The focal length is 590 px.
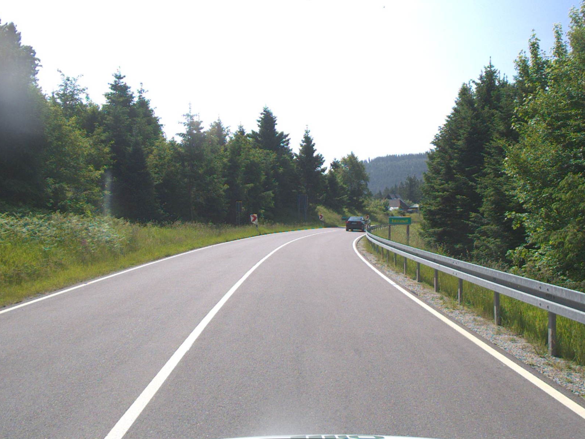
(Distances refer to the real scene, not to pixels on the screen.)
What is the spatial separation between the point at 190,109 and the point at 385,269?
32.5m

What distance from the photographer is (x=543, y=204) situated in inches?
645

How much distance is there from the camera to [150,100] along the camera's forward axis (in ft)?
171

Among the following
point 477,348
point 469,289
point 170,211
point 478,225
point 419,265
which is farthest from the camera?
point 170,211

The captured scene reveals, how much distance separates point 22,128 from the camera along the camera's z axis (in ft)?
78.0

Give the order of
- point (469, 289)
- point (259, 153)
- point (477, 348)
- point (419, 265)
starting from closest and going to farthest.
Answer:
point (477, 348), point (469, 289), point (419, 265), point (259, 153)

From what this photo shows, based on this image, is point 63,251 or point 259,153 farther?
point 259,153

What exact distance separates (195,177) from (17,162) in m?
22.3

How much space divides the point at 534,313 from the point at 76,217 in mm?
20446

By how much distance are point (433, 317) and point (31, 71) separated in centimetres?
2191

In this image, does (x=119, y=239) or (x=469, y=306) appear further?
(x=119, y=239)

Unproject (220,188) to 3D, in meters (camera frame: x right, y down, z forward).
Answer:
(-6.65, -2.75, 54.77)

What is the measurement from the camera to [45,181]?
964 inches

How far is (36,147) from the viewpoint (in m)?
24.1

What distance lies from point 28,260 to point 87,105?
31.7 m

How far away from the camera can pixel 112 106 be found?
41.0 m

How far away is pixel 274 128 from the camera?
7914cm

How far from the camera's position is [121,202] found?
39.5 metres

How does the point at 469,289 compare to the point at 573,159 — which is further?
the point at 573,159

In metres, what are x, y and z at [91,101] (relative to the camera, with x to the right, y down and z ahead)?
(-18.05, -10.16, 53.56)

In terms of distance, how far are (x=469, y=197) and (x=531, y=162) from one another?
2135 centimetres

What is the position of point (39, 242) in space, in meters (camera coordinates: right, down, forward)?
(-7.67, 0.67, 18.08)

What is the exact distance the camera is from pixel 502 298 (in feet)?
30.6
